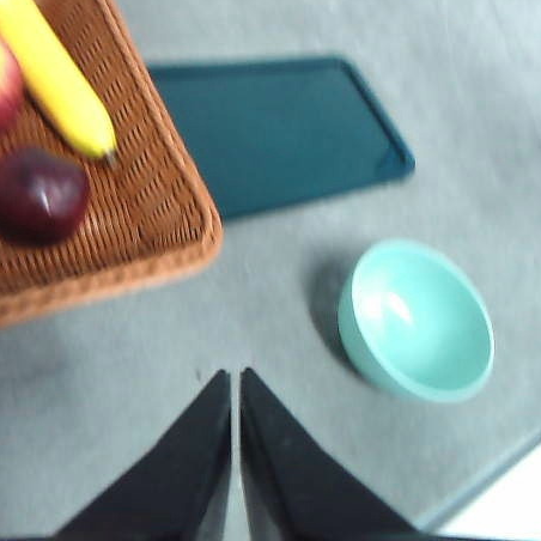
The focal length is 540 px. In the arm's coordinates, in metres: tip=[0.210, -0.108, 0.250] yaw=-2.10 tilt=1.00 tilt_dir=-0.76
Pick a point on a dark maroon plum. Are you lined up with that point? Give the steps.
Dark maroon plum: pixel (35, 193)
Spot straight below the gripper: (104, 530)
Offset right in the image ≈ -0.071 m
Offset up in the image ≈ 0.157 m
Image right, in the arm's axes = (cos(yaw), sin(yaw)) = (cos(-2.10), sin(-2.10)) = (-0.505, -0.863)
Image up, in the arm's axes = (-sin(yaw), cos(yaw)) = (0.863, -0.505)
Move = offset right × image right + offset up × image up = -0.071 × (-0.505, -0.863) + 0.157 × (0.863, -0.505) = (0.171, -0.018) m
Target = tip + move = (0.210, -0.108) + (0.171, -0.018) = (0.381, -0.126) m
Length of the move = √(0.171² + (-0.018)²) = 0.172 m
Lined up (within 0.02 m)? 0.172 ≥ 0.02, so no
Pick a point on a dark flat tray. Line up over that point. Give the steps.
Dark flat tray: pixel (277, 129)
Spot straight below the gripper: (104, 530)
Offset right in the image ≈ 0.111 m
Offset up in the image ≈ 0.334 m
Image right, in the arm's axes = (cos(yaw), sin(yaw)) = (cos(-2.10), sin(-2.10)) = (-0.505, -0.863)
Image up, in the arm's axes = (-sin(yaw), cos(yaw)) = (0.863, -0.505)
Move = offset right × image right + offset up × image up = 0.111 × (-0.505, -0.863) + 0.334 × (0.863, -0.505) = (0.232, -0.264) m
Target = tip + move = (0.210, -0.108) + (0.232, -0.264) = (0.442, -0.372) m
Length of the move = √(0.232² + (-0.264)²) = 0.351 m
Lined up to begin with (within 0.02 m)? 0.351 ≥ 0.02, so no
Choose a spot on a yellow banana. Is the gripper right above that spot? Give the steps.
Yellow banana: pixel (35, 58)
Spot straight below the gripper: (104, 530)
Offset right in the image ≈ -0.094 m
Offset up in the image ≈ 0.279 m
Image right, in the arm's axes = (cos(yaw), sin(yaw)) = (cos(-2.10), sin(-2.10)) = (-0.505, -0.863)
Image up, in the arm's axes = (-sin(yaw), cos(yaw)) = (0.863, -0.505)
Move = offset right × image right + offset up × image up = -0.094 × (-0.505, -0.863) + 0.279 × (0.863, -0.505) = (0.288, -0.060) m
Target = tip + move = (0.210, -0.108) + (0.288, -0.060) = (0.498, -0.168) m
Length of the move = √(0.288² + (-0.060)²) = 0.294 m
Lined up (within 0.02 m)? 0.294 ≥ 0.02, so no
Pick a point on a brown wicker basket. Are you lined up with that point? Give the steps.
Brown wicker basket: pixel (84, 265)
Spot straight below the gripper: (104, 530)
Offset right in the image ≈ -0.037 m
Offset up in the image ≈ 0.156 m
Image right, in the arm's axes = (cos(yaw), sin(yaw)) = (cos(-2.10), sin(-2.10)) = (-0.505, -0.863)
Image up, in the arm's axes = (-sin(yaw), cos(yaw)) = (0.863, -0.505)
Move = offset right × image right + offset up × image up = -0.037 × (-0.505, -0.863) + 0.156 × (0.863, -0.505) = (0.153, -0.047) m
Target = tip + move = (0.210, -0.108) + (0.153, -0.047) = (0.363, -0.155) m
Length of the move = √(0.153² + (-0.047)²) = 0.160 m
Lined up (within 0.02 m)? 0.160 ≥ 0.02, so no
